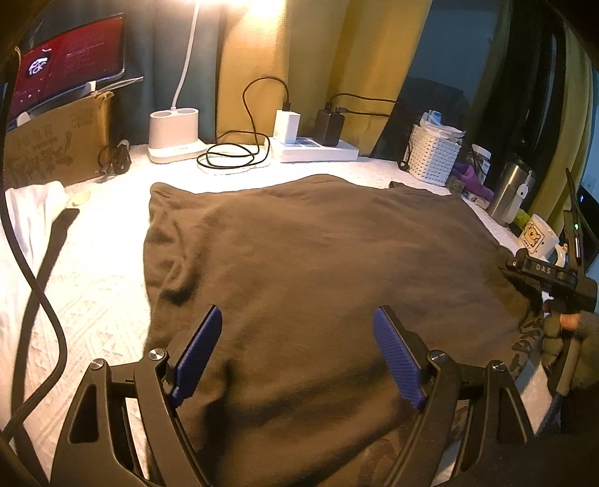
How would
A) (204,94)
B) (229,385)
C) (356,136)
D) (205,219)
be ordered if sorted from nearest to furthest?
(229,385) → (205,219) → (204,94) → (356,136)

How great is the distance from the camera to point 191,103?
32.8 centimetres

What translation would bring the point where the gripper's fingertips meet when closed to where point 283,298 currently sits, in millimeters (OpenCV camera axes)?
(-11, 2, 30)

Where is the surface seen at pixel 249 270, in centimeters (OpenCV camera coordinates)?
(-3.8, 1.8, 17.3)

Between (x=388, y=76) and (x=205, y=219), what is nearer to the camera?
(x=205, y=219)

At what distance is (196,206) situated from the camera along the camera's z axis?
0.221 metres

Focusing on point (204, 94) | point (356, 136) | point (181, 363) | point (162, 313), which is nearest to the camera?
point (181, 363)

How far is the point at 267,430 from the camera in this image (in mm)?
94

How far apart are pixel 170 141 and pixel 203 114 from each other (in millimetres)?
84

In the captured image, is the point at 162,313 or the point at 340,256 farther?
the point at 340,256

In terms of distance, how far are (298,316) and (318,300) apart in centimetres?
2.0

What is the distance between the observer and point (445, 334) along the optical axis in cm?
16.9

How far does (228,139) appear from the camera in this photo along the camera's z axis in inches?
16.17

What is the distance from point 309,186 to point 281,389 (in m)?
0.224

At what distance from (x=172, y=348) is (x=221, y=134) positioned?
0.437 meters

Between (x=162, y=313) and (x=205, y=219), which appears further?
(x=205, y=219)

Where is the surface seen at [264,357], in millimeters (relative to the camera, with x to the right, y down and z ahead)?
(-21, 67, 127)

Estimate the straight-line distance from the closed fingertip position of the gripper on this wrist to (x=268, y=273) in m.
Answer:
0.052

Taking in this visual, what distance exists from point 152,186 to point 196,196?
0.055 meters

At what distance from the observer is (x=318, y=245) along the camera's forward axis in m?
0.206

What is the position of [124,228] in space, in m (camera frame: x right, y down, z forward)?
(-0.182, -0.019, 0.189)

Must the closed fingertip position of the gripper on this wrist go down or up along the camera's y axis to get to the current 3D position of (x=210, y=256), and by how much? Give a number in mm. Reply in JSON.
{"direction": "up", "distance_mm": 28}

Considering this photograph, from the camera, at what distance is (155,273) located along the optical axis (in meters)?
0.157

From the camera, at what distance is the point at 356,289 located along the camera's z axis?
0.177 m

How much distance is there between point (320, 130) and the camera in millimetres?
403

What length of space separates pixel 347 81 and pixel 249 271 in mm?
424

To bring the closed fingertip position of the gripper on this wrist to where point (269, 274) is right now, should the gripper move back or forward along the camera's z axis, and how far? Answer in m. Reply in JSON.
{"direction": "forward", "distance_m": 0.044}
